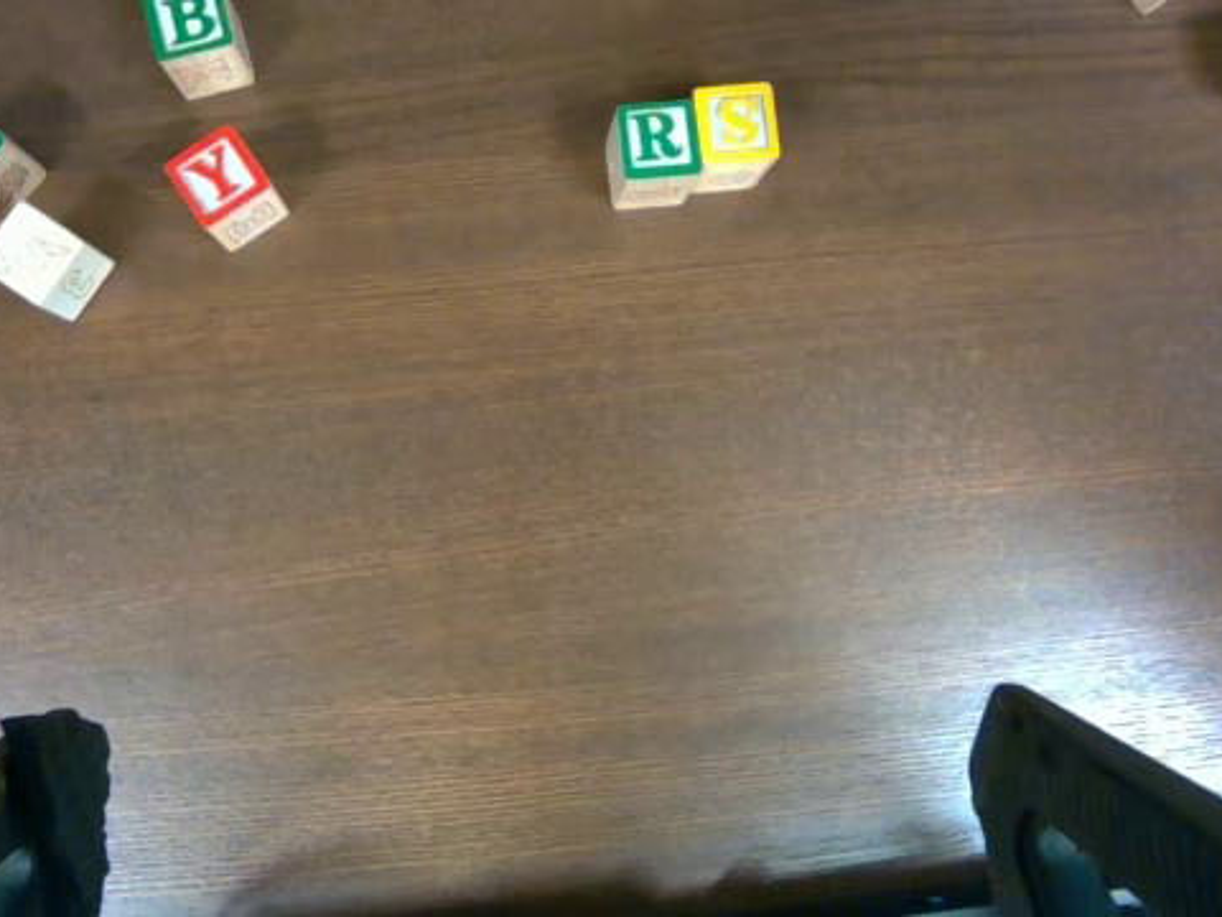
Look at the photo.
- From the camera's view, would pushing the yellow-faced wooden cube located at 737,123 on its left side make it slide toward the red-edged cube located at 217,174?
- No
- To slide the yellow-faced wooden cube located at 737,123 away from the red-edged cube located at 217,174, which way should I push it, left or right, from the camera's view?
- Right
